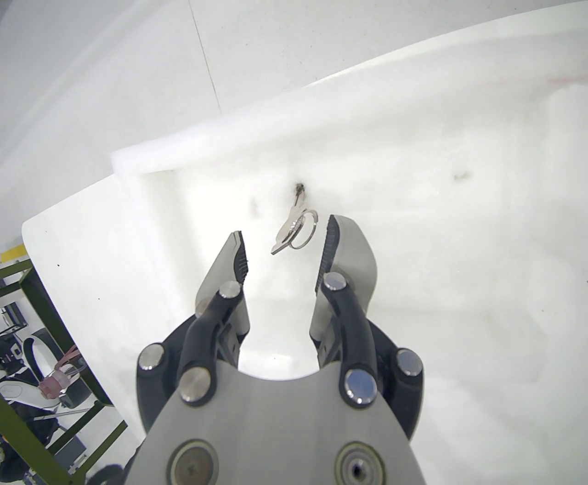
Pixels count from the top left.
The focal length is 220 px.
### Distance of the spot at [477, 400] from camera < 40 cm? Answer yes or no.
Yes.

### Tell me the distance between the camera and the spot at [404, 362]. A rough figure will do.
Roughly 7 cm from the viewpoint.

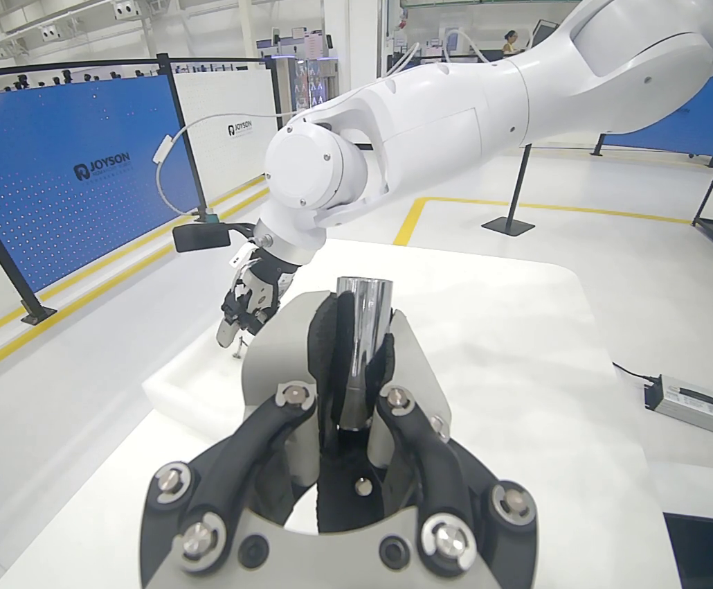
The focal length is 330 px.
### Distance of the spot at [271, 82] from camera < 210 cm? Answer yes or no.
No.

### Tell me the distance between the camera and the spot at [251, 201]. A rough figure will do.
Roughly 327 cm from the viewpoint.

